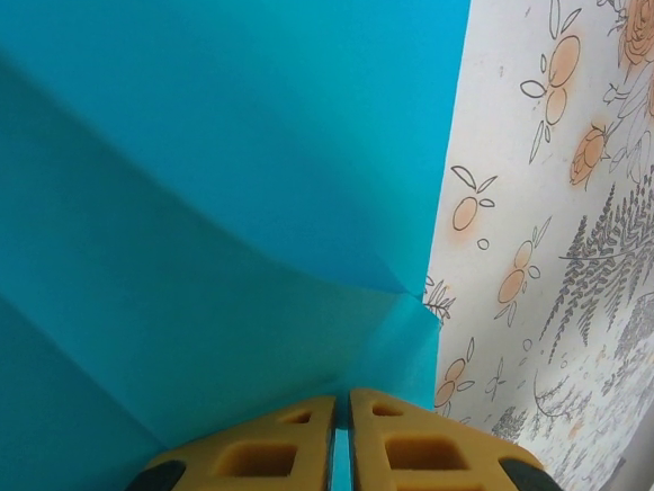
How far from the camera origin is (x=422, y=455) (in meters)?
0.071

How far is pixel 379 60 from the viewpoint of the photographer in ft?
0.212

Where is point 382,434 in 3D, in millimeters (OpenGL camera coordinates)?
(9, -30, -71)

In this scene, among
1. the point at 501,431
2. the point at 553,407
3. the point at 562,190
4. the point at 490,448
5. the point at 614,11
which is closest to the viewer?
the point at 490,448

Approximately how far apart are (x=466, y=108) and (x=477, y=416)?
114 mm

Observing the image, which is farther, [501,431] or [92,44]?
[501,431]

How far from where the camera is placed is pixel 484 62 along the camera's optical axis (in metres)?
0.082

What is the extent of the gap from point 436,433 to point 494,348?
7.8cm

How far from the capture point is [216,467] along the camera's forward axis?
2.45 inches

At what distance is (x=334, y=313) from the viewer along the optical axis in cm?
7.9

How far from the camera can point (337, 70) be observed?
6.1 centimetres

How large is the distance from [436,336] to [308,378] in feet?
0.122

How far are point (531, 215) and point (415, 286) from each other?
49 millimetres

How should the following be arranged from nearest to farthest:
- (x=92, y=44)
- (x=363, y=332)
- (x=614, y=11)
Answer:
(x=92, y=44) < (x=363, y=332) < (x=614, y=11)

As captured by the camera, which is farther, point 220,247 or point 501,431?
point 501,431

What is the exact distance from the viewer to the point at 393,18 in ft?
0.210

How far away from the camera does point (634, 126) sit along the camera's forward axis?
142 millimetres

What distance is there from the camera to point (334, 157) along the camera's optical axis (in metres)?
0.066

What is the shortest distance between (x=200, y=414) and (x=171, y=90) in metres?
0.047

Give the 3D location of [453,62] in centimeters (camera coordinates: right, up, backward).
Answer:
(2.2, 3.2, -7.6)

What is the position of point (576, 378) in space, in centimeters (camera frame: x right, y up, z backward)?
(13.0, -7.0, -22.8)

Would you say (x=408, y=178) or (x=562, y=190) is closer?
(x=408, y=178)
